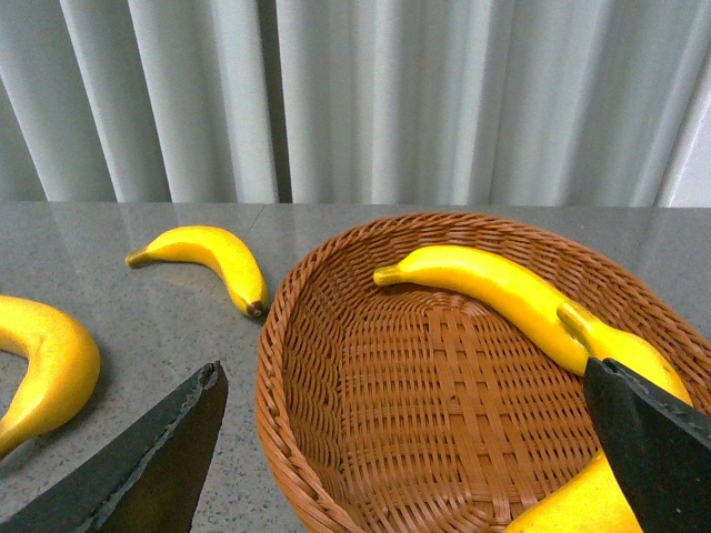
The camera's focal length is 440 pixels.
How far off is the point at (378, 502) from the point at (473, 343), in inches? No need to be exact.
6 inches
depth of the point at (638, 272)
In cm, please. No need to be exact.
45 centimetres
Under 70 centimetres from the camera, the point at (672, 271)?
yes
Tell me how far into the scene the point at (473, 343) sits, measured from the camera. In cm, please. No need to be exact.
34 centimetres
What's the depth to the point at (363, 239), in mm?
381 millimetres
